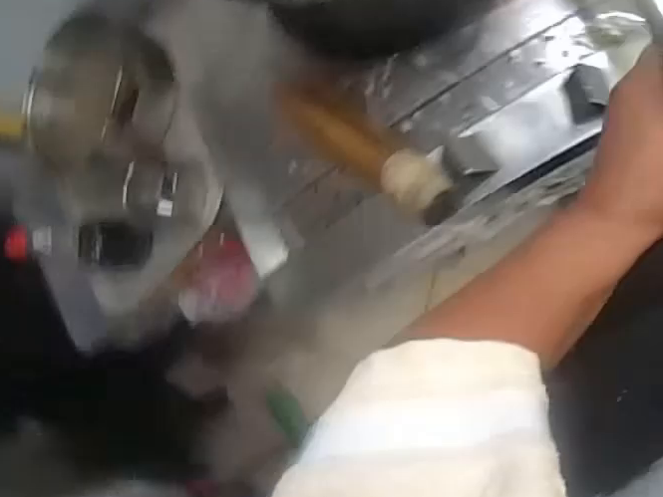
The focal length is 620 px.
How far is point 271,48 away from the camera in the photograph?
0.86 metres

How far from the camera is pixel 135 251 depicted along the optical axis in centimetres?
99.7

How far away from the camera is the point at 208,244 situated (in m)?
0.95

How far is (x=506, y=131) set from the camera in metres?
0.63

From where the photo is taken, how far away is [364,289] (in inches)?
35.98

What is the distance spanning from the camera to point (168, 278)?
3.305 feet

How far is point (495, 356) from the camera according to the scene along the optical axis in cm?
21.9

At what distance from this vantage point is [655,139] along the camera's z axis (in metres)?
0.28
